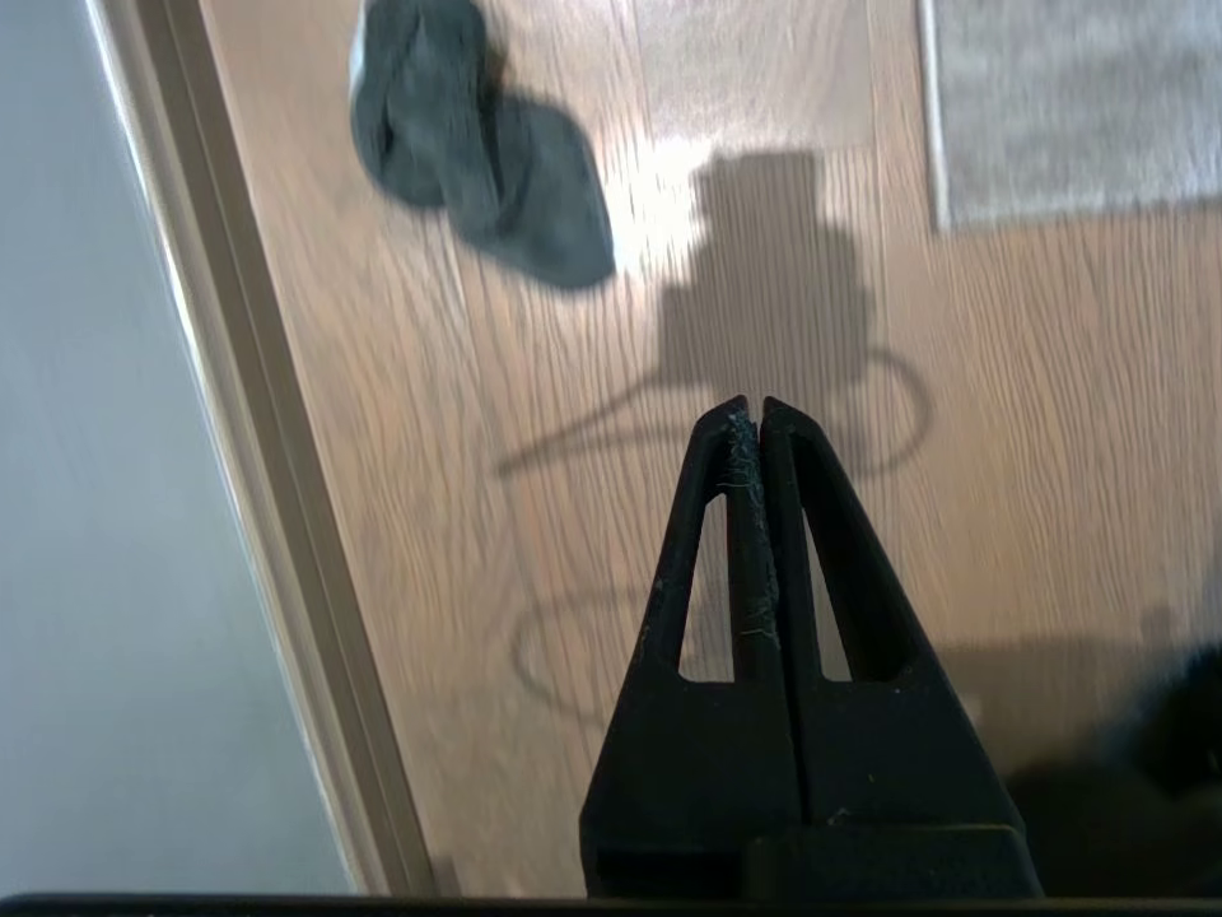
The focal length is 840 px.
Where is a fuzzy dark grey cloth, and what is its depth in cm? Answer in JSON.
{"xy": [471, 150], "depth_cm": 41.3}
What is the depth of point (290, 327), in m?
0.514
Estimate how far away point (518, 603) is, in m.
0.569
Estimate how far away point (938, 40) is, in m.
0.451
